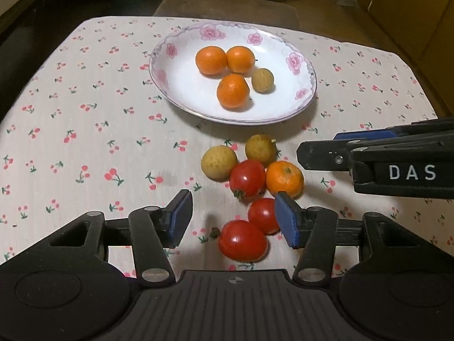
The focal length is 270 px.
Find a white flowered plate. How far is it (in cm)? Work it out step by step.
Location: (174, 71)
Edges: (149, 64), (316, 82)
Span in the image = √((316 − 149)² + (82 − 64)²) = 168 px
Physical span ≈ 18.2 cm
Depth = focal length × physical span / span in the image = 270 × 18.2 / 168 = 29.2 cm
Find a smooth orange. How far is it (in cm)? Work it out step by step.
Location: (209, 59)
Edges: (195, 60), (227, 60)
Span in the image = 227 − 195 = 32 px
Physical span ≈ 3.6 cm
Depth = focal length × physical span / span in the image = 270 × 3.6 / 32 = 30.4 cm
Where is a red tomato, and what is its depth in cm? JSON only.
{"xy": [240, 241], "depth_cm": 17.2}
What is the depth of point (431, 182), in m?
0.078
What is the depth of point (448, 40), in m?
0.593
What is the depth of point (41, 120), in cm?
23.0
